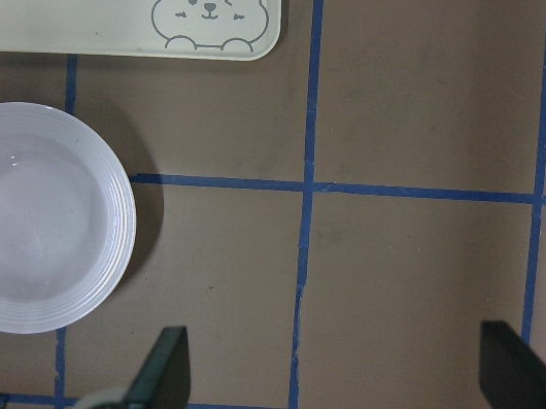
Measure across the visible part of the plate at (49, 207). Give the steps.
Actual size ≈ 21.7 cm
Edges: (49, 107), (49, 330)
Size in pixels = 330 - 107 = 223 px
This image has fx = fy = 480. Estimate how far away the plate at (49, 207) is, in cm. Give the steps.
Depth = focal length × actual size / size in pixels = 480 × 21.7 / 223 = 46.7 cm
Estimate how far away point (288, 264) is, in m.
0.49
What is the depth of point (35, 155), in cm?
47.0
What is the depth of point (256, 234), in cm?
49.3
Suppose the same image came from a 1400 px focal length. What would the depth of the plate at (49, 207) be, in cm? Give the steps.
Depth = focal length × actual size / size in pixels = 1400 × 21.7 / 223 = 136.2 cm
